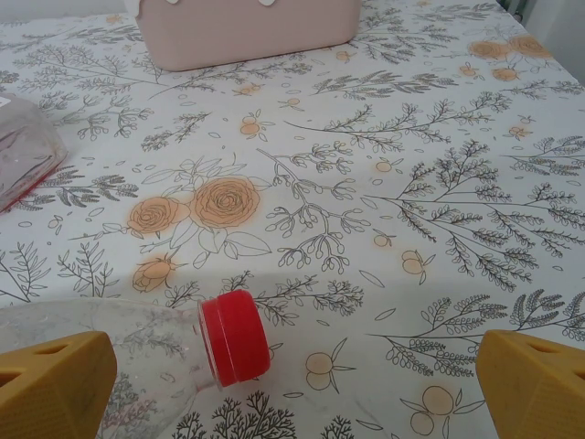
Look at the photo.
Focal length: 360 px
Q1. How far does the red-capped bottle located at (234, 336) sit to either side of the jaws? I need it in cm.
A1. left by 2.0 centimetres

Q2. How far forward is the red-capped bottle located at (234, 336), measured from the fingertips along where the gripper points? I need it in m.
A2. 0.021 metres

